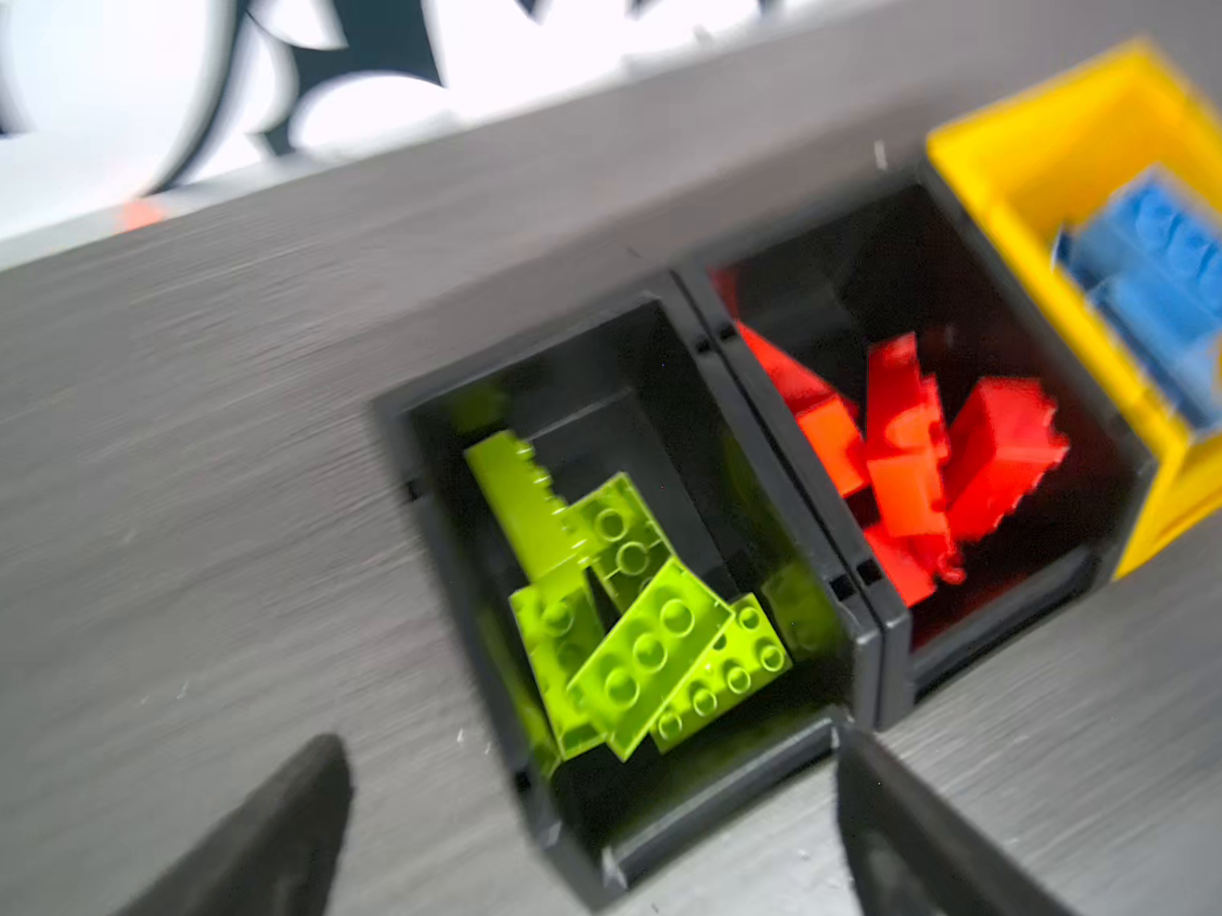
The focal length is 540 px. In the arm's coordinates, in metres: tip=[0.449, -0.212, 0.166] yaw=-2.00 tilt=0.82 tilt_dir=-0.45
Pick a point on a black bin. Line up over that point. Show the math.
Black bin: pixel (705, 807)
Where the gripper would land: (575, 716)
Gap right in the picture ≈ 0.044 m
Gap up in the picture ≈ -0.026 m
Picture right, in the arm's axes = (cos(yaw), sin(yaw)) = (cos(-2.00), sin(-2.00)) = (-0.416, -0.909)
Picture up, in the arm's axes = (-sin(yaw), cos(yaw)) = (0.909, -0.416)
Move = gap right × picture right + gap up × picture up = 0.044 × (-0.416, -0.909) + (-0.026) × (0.909, -0.416) = (-0.042, -0.029) m
New position = tip + move = (0.449, -0.212) + (-0.042, -0.029) = (0.407, -0.241) m
Distance to move = √((-0.042)² + (-0.029)²) = 0.051 m
Lined up already (within 0.02 m)? 0.051 ≥ 0.02, so no
